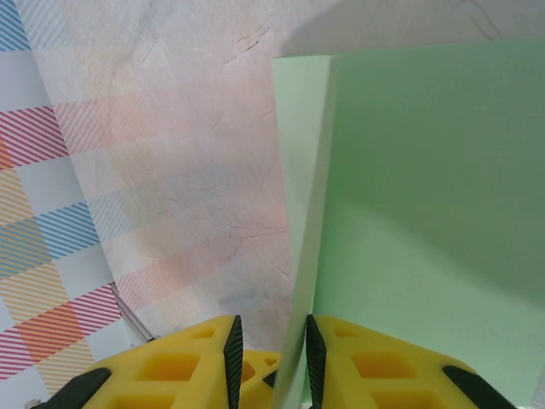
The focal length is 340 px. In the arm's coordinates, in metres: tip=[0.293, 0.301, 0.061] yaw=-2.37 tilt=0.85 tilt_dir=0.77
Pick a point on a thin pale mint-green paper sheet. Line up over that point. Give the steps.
Thin pale mint-green paper sheet: pixel (432, 255)
Where the gripper would land: (370, 263)
Error right in the picture ~ 0.019 m
Error up in the picture ~ 0.012 m
Picture right, in the arm's axes = (cos(yaw), sin(yaw)) = (cos(-2.37), sin(-2.37)) = (-0.717, -0.697)
Picture up, in the arm's axes = (-sin(yaw), cos(yaw)) = (0.697, -0.717)
Move = error right * picture right + error up * picture up = 0.019 * (-0.717, -0.697) + 0.012 * (0.697, -0.717) = (-0.005, -0.022) m
New position = tip + move = (0.293, 0.301) + (-0.005, -0.022) = (0.288, 0.279) m
Distance to move = sqrt((-0.005)**2 + (-0.022)**2) = 0.023 m
Already lined up (within 0.02 m)? 0.023 >= 0.02, so no
